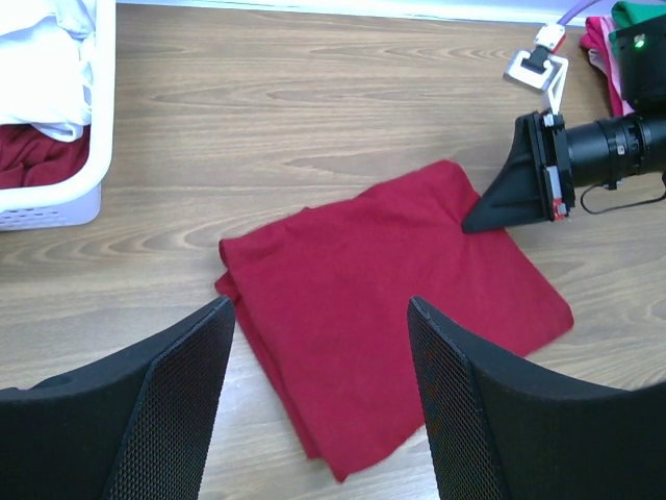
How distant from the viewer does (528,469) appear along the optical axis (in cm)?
6.1

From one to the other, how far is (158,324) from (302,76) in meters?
0.321

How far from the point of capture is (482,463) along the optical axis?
0.075 meters

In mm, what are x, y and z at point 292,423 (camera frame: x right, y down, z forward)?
(-34, 135, 325)

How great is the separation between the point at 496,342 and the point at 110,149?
1.185 ft

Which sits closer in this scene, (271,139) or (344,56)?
(271,139)

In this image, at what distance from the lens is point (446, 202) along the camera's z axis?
427mm

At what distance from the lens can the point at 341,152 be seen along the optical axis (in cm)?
44.5

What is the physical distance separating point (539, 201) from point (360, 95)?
0.777 ft

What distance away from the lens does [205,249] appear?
372 mm

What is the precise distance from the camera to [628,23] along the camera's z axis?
20.38 inches

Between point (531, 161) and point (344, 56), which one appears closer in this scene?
point (531, 161)

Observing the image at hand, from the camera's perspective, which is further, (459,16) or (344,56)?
(459,16)

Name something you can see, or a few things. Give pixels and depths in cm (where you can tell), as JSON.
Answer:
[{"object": "folded red t-shirt", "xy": [395, 311], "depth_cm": 37.3}, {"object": "white t-shirt", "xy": [42, 63], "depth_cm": 32.9}, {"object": "white lattice basket", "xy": [62, 203]}]

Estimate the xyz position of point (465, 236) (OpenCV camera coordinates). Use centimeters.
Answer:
(13.4, -1.9, 41.9)

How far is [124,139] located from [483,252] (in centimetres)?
37.8

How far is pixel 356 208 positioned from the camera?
0.402m

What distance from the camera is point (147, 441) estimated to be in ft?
0.270
